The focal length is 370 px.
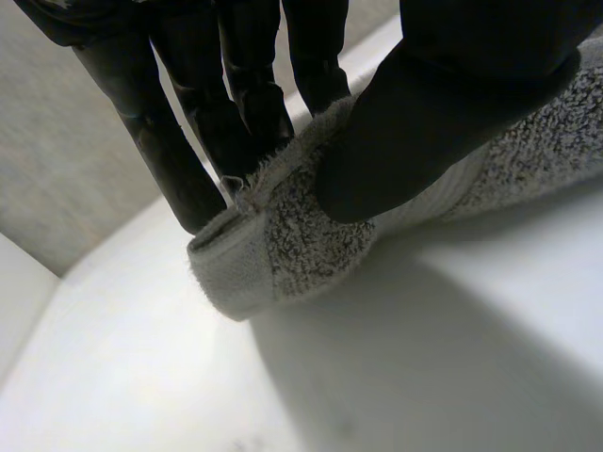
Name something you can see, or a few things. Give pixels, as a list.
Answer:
- paler woven band (451, 197)

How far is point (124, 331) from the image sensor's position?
1.047 ft

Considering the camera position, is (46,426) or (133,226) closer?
(46,426)

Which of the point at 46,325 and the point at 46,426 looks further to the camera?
the point at 46,325

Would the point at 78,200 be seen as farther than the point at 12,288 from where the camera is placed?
Yes

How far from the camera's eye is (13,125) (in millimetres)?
555

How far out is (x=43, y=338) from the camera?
17.32 inches

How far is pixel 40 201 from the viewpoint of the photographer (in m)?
0.60

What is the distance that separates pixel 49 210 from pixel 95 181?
0.09 m

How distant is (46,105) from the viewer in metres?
0.56

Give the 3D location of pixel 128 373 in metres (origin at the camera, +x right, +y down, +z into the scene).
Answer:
(-0.123, 0.102, 0.260)

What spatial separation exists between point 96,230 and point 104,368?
0.42 m

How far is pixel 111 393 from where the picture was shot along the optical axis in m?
0.25

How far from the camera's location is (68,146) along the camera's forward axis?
1.928ft

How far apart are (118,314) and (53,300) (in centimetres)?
27.5

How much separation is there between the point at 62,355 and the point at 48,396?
0.06 m

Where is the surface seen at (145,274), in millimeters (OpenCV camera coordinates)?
(-172, 50, 404)

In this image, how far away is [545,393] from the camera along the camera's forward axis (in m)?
0.12
